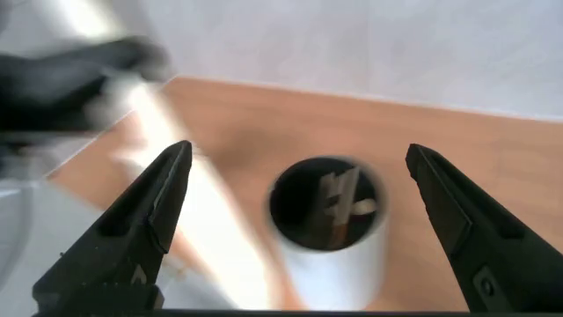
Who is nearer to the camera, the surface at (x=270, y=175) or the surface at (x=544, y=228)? surface at (x=544, y=228)
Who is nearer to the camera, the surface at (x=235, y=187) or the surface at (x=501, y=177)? surface at (x=501, y=177)
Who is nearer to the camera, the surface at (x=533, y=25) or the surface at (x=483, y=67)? surface at (x=533, y=25)
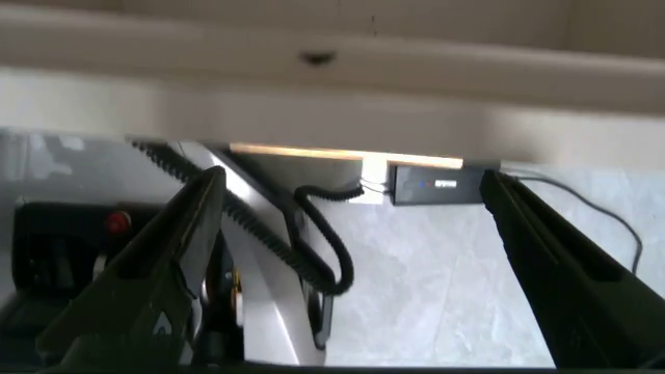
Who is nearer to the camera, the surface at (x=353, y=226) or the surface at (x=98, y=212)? surface at (x=98, y=212)
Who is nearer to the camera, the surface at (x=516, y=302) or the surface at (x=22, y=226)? surface at (x=22, y=226)
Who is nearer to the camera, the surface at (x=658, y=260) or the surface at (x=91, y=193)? surface at (x=91, y=193)
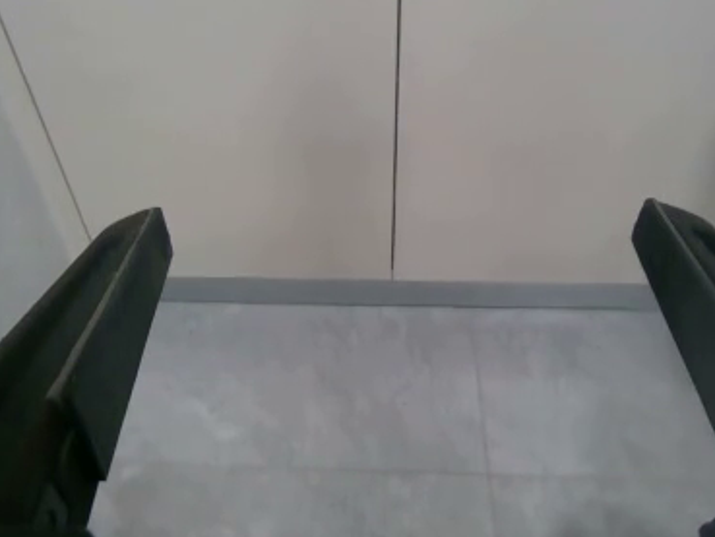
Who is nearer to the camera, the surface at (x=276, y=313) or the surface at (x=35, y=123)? surface at (x=35, y=123)
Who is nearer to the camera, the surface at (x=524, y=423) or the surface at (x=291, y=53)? surface at (x=291, y=53)
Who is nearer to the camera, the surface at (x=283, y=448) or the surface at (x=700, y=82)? surface at (x=700, y=82)
